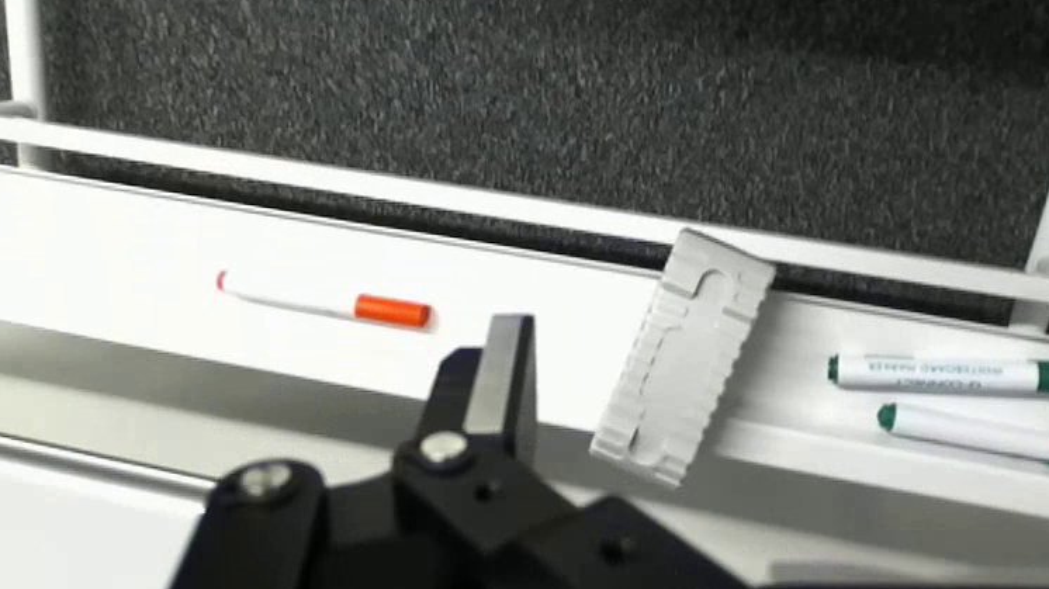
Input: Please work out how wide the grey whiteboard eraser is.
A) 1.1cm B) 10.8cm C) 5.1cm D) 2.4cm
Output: C)
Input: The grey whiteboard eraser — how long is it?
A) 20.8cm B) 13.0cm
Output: B)
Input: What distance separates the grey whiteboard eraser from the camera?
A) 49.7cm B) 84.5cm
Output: A)
